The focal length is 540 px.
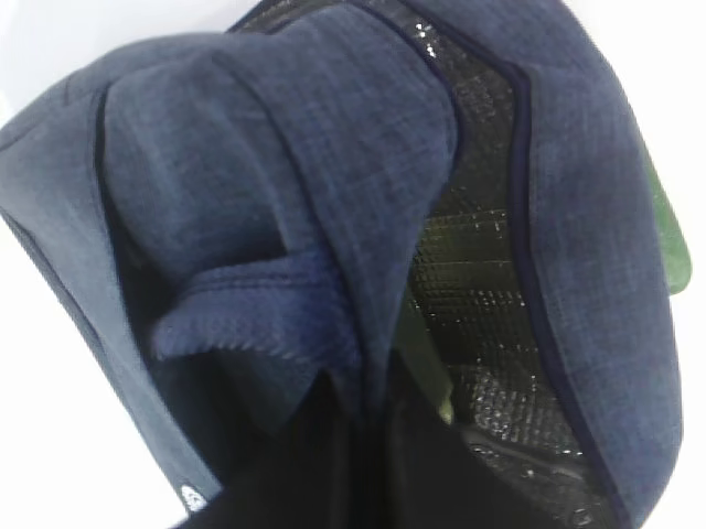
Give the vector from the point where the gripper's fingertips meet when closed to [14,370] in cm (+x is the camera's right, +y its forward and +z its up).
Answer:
(-17.5, 15.9, -3.2)

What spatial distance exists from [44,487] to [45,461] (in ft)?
0.048

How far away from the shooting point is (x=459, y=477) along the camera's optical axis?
7.2 cm

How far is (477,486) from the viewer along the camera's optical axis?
70mm

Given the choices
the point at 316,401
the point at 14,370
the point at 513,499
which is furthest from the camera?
the point at 14,370

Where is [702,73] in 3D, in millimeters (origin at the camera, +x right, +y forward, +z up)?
(208, 326, 103)

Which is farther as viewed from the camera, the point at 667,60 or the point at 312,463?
the point at 667,60

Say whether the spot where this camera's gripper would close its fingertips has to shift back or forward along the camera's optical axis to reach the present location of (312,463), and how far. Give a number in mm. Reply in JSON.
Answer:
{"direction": "back", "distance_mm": 45}

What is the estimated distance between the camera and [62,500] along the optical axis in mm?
291

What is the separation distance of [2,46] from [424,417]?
0.284 m

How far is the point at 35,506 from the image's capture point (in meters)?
0.288

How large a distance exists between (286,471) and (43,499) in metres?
0.284

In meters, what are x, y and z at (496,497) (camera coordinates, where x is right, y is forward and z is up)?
(0.018, 0.068, -0.031)

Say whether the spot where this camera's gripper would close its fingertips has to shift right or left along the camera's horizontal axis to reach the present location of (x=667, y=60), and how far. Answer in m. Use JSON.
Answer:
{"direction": "right", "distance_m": 0.181}

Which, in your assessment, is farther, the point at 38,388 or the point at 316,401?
the point at 38,388

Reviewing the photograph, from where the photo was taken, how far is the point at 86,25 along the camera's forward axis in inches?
10.83

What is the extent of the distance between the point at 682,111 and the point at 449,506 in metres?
0.337

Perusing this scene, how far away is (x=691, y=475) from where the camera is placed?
16.13 inches

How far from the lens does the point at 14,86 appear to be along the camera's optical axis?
10.59 inches

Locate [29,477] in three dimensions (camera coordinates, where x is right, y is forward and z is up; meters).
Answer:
(-0.169, 0.286, -0.121)

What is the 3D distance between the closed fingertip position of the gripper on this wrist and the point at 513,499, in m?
0.056

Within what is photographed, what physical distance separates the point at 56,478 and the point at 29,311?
0.298 ft

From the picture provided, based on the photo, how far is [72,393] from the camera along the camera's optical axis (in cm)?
28.8

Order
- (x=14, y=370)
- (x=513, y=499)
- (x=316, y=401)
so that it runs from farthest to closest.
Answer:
(x=14, y=370), (x=316, y=401), (x=513, y=499)

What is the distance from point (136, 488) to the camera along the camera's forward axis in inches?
11.84

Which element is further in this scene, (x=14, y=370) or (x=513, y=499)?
(x=14, y=370)
